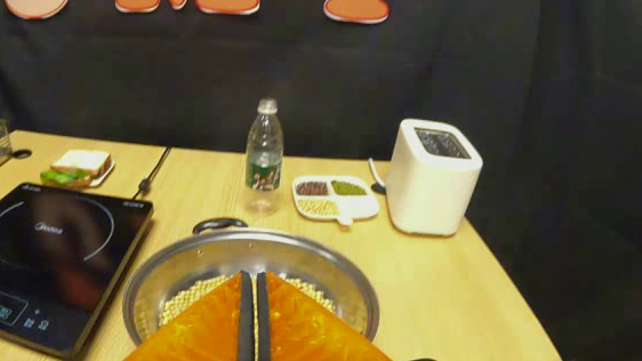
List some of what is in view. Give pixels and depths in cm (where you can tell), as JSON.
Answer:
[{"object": "wooden table", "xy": [466, 296], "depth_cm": 48.6}, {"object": "dark handle", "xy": [217, 224]}, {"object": "divided dish", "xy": [335, 195], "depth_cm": 68.8}, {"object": "steel pot", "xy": [318, 262], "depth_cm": 45.7}, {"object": "black induction cooktop", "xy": [38, 250], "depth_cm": 35.5}, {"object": "sandwich", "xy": [78, 163], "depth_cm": 61.0}]

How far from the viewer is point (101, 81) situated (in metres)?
0.77

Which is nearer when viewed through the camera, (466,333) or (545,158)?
(466,333)

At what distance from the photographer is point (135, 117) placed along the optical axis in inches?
33.06

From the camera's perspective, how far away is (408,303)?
472 millimetres

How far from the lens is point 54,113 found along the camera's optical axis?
2.645 feet

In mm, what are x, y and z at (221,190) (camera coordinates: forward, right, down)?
(686, -190, 24)

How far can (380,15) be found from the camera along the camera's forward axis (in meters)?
0.79

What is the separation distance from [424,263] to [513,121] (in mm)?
621

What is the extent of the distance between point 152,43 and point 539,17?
1045 mm

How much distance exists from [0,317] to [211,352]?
13.71 inches

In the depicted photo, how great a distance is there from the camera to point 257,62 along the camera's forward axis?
0.81 metres

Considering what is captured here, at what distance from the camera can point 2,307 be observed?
10.17 inches

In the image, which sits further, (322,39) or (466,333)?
(322,39)

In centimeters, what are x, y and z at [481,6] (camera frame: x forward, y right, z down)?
(78.5, 44.5, -47.7)

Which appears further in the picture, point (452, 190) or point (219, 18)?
point (219, 18)

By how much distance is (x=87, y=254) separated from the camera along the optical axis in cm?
38.1

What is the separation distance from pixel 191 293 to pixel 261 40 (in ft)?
2.13
